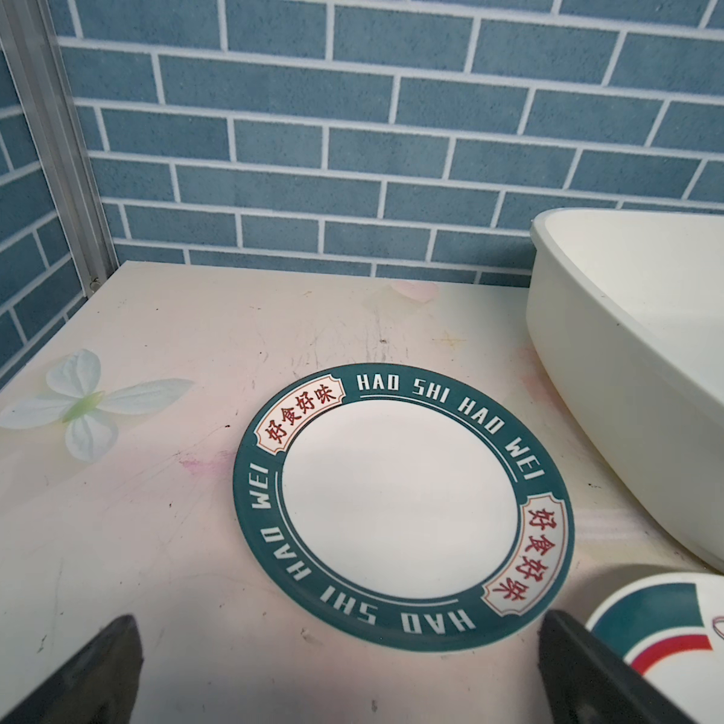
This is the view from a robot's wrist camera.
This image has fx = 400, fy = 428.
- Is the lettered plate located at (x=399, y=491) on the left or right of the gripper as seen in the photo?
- Right
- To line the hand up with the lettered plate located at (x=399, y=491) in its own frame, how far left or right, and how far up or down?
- 38 millimetres right, then 67 millimetres down
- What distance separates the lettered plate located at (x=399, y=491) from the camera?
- 238 millimetres
